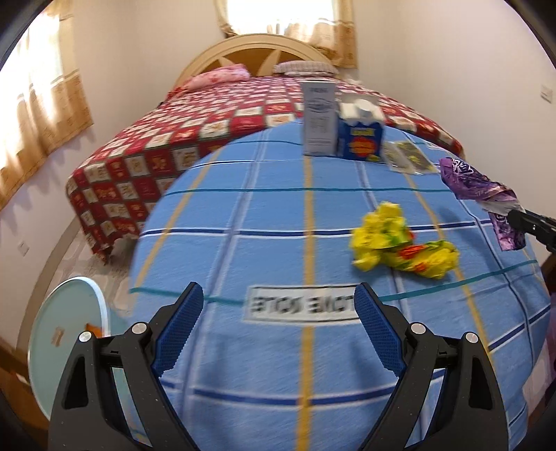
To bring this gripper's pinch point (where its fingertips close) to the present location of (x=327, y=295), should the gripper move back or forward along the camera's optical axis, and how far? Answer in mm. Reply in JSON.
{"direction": "forward", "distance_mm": 35}

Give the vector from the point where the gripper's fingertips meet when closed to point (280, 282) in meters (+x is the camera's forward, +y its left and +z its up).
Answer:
(0.047, -0.002, -0.011)

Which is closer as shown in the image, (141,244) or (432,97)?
(141,244)

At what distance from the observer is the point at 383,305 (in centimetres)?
8.5

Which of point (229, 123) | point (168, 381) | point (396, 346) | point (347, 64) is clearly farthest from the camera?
point (347, 64)

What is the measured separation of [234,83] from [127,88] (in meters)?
1.463

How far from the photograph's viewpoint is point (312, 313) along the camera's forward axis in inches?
6.10

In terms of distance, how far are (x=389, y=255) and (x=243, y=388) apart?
0.512 feet

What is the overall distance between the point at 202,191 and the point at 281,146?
0.171 meters

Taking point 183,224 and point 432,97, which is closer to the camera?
point 183,224

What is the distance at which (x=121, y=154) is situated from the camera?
56.2 centimetres

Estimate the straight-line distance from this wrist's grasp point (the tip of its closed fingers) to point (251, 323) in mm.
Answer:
45

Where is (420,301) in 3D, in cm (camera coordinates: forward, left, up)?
(14.8, -12.3, -6.3)

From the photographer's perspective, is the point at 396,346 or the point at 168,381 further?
the point at 168,381

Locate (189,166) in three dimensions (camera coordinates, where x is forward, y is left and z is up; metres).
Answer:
(0.610, 0.275, 0.193)

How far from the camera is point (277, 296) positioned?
0.167 m

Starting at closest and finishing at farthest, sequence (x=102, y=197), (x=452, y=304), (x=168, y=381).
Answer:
(x=168, y=381)
(x=452, y=304)
(x=102, y=197)

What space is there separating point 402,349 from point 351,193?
0.737 feet

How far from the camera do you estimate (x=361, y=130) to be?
11.58 inches

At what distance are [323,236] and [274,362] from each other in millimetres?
130

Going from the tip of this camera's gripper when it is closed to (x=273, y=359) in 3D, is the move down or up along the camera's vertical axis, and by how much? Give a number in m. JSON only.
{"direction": "down", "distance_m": 0.055}

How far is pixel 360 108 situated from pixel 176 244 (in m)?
0.311

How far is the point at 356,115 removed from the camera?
0.281m

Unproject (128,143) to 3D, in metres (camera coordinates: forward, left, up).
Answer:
(0.621, 0.568, 0.321)

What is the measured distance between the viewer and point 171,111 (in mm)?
964

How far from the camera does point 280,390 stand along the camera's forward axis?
0.109 metres

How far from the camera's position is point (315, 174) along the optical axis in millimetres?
291
